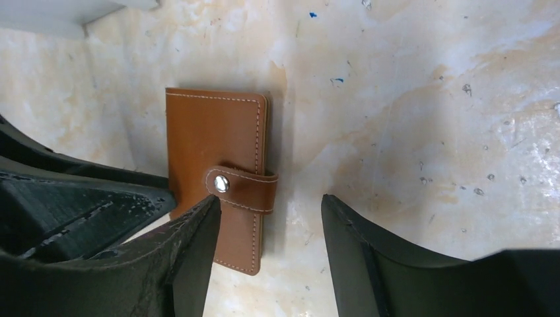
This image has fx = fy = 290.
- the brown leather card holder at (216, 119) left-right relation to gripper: Left.
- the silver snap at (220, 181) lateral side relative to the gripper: Left.
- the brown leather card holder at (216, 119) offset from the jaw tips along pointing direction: 4 cm.
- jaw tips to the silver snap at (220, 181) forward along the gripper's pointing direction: 1 cm.
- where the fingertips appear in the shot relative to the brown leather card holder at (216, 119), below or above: Below.
